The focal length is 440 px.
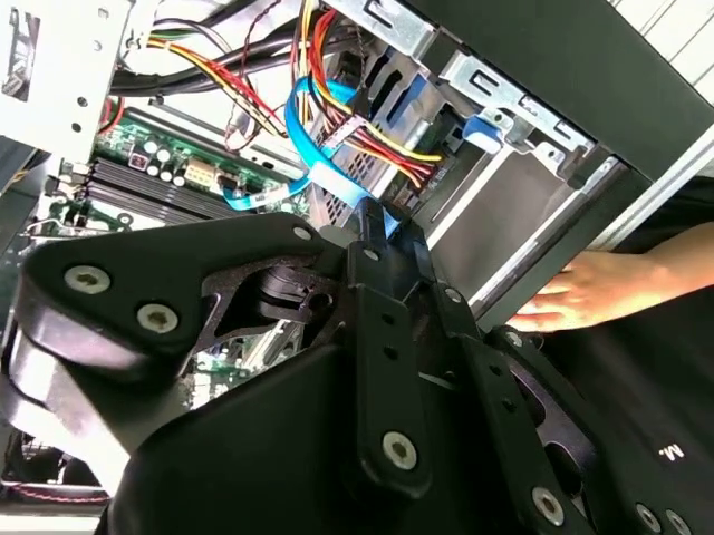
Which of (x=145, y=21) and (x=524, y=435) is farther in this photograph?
(x=145, y=21)

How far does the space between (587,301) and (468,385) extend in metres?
0.432

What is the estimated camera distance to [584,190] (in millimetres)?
205

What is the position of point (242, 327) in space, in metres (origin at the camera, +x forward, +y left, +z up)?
(0.105, 0.027, -0.015)

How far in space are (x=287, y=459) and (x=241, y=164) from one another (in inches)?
11.70

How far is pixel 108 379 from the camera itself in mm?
68

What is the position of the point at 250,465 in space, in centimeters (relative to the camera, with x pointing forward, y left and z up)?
(6.1, 1.4, -2.8)

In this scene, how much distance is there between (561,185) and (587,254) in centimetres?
28.4

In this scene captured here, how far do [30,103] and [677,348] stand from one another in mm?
675

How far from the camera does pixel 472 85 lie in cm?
16.1

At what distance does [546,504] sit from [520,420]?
0.66 inches

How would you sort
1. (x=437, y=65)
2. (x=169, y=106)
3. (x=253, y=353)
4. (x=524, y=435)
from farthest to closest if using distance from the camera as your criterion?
(x=253, y=353) > (x=169, y=106) > (x=437, y=65) > (x=524, y=435)

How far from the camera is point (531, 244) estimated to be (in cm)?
22.3

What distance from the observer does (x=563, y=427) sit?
10.0 cm

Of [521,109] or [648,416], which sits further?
[648,416]

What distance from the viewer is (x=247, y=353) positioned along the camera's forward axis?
45.7cm

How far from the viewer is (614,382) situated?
0.612 metres

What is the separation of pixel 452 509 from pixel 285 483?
2.7 centimetres

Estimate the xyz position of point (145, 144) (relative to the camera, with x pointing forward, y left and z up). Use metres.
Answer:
(0.295, 0.141, 0.082)

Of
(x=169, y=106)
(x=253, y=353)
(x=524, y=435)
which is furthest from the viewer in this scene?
(x=253, y=353)

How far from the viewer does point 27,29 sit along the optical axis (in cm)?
13.1

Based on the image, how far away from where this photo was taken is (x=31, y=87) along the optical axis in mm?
140

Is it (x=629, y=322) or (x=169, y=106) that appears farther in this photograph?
(x=629, y=322)
